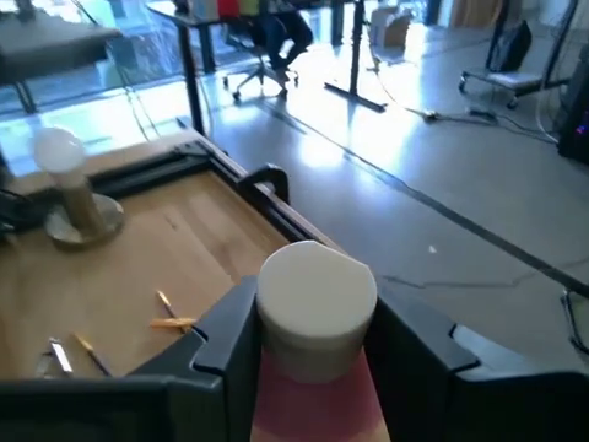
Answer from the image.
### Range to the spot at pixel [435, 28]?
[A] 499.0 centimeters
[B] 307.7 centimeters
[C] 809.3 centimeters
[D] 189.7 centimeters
A

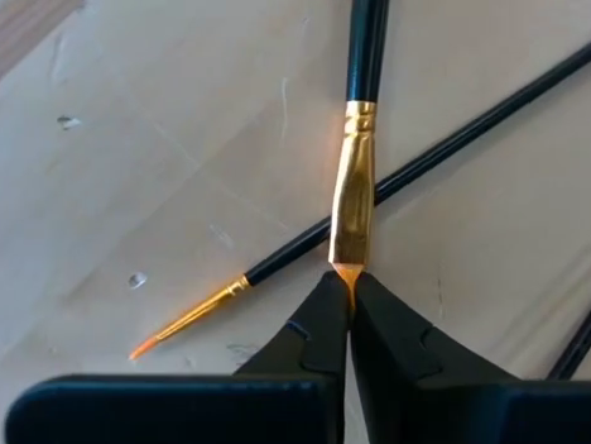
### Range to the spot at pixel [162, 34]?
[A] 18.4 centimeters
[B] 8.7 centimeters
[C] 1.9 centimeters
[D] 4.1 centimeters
B

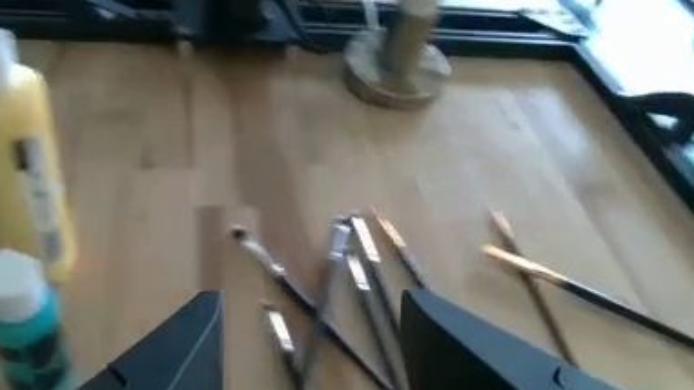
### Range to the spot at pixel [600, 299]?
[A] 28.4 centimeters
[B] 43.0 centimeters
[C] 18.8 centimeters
B

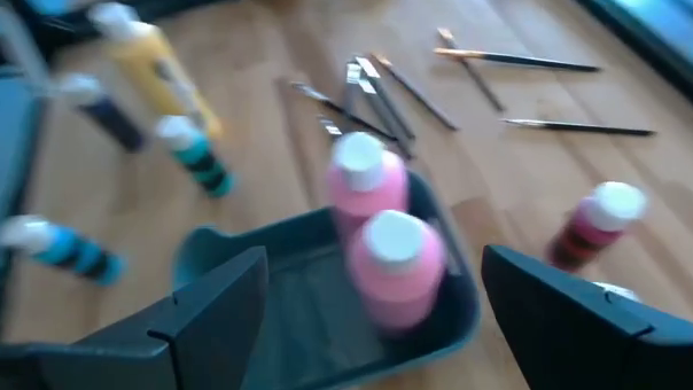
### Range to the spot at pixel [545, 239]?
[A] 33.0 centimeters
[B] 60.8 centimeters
A

